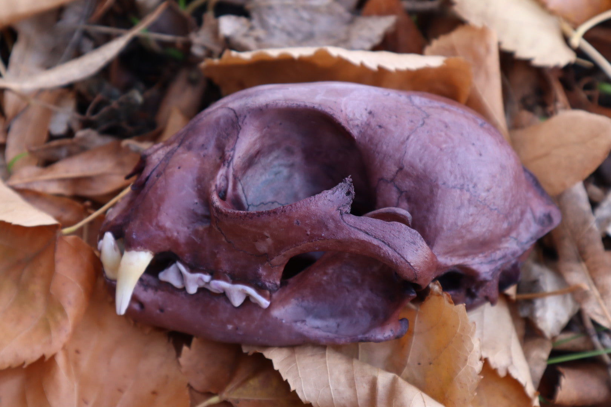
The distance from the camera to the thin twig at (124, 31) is 7 in.
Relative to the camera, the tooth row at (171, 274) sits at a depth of 5 in.
